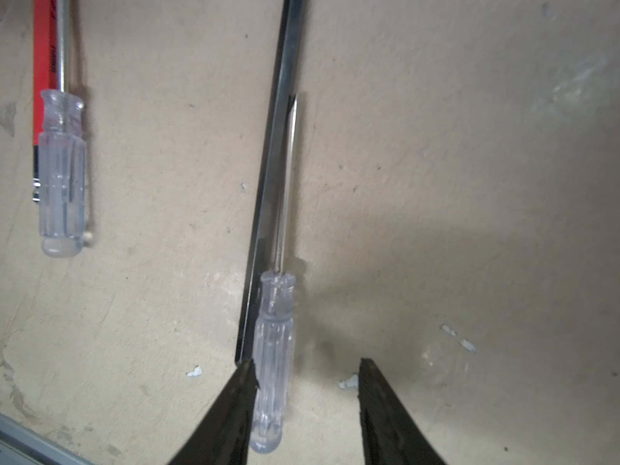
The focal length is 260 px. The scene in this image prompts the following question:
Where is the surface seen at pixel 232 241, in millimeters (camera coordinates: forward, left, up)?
(124, 37, -4)

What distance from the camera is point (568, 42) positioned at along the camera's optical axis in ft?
0.300

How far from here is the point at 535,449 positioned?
10.8cm

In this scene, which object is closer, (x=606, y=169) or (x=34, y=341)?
(x=606, y=169)

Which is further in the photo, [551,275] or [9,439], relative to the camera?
[9,439]

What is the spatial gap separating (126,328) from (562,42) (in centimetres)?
22.5

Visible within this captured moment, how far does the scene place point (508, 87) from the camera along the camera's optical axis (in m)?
0.096

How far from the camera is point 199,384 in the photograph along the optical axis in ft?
0.449

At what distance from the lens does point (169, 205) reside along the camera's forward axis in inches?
5.06

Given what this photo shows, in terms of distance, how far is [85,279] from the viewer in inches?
5.68

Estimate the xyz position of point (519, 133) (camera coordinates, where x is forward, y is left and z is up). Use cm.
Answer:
(9.7, -7.8, 3.4)

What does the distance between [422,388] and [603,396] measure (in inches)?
2.54

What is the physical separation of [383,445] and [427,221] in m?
0.073

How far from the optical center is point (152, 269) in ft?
0.442

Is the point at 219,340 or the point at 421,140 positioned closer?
the point at 421,140

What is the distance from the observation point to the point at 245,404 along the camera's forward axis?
0.263 feet

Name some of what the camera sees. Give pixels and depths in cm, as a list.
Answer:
- screwdriver (274, 353): 11.3 cm
- hex key (272, 161): 11.1 cm

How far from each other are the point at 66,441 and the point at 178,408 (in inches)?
3.42
